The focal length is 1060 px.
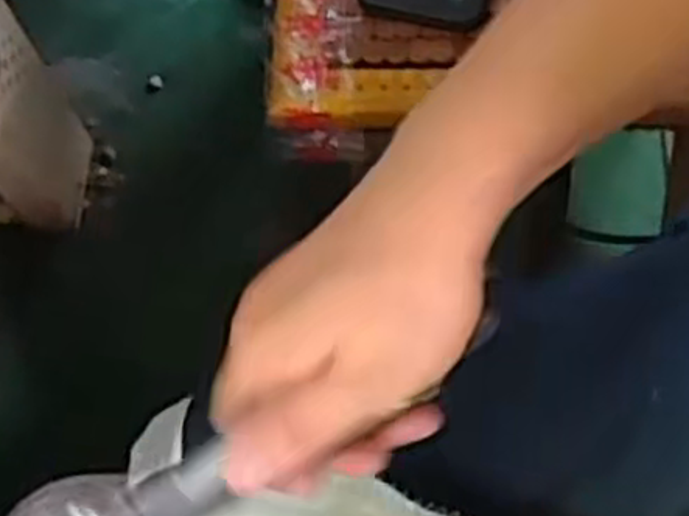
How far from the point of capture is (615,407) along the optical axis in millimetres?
459

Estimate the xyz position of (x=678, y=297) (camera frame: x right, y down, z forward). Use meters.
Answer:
(0.153, 0.018, 0.472)

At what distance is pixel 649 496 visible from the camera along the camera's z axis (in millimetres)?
442

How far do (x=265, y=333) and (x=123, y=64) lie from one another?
3.013 ft

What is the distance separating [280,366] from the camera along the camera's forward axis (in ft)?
1.156

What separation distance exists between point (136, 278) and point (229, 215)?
114 mm

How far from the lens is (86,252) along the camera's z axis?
112.3 centimetres

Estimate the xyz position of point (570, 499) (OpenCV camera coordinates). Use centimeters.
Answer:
(9.7, 10.2, 45.5)

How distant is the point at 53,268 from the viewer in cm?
111.2

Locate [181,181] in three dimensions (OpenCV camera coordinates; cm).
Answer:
(-16.8, -8.5, 115.6)

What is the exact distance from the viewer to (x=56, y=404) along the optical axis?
43.34 inches

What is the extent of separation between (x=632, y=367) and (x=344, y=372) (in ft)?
0.577

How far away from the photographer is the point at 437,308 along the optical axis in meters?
0.347

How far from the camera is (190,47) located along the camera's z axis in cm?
123.1

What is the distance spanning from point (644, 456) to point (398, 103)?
0.273 metres

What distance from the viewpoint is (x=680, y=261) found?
0.482 m
